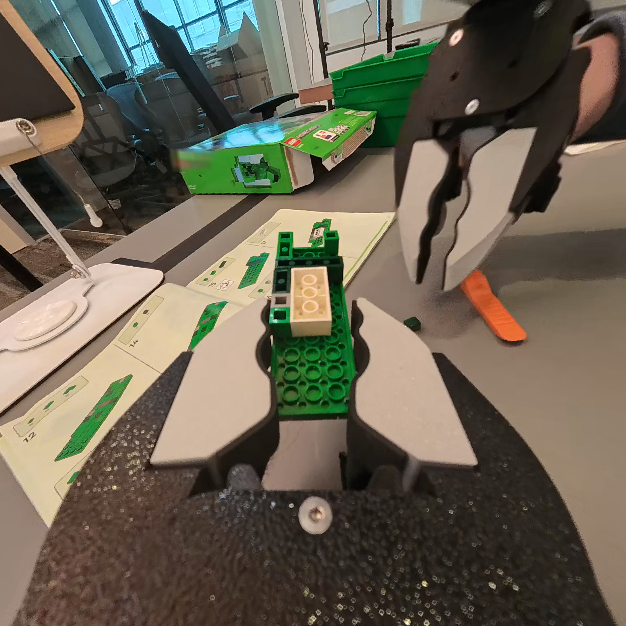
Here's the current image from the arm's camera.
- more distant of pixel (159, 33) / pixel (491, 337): Pixel (159, 33)
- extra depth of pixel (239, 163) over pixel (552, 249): 0.234 m
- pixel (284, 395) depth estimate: 0.100 m
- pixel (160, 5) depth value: 4.124 m
